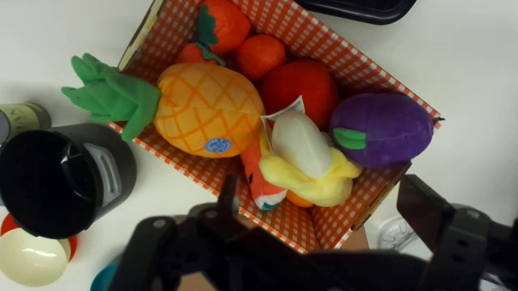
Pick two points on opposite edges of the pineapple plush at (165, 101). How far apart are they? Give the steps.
Physical size ≈ 14.3 cm
Endpoints: (84, 84), (261, 121)
Size in the image = √((261 − 84)² + (121 − 84)²) = 181 px
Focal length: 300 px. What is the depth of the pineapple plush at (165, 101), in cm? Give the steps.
Depth = focal length × physical size ÷ size in the image = 300 × 14.3 ÷ 181 = 23.7 cm
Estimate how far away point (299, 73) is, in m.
0.285
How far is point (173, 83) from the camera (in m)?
0.237
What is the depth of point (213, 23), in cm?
28.2
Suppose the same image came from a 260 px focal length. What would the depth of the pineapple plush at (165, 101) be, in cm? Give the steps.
Depth = focal length × physical size ÷ size in the image = 260 × 14.3 ÷ 181 = 20.5 cm
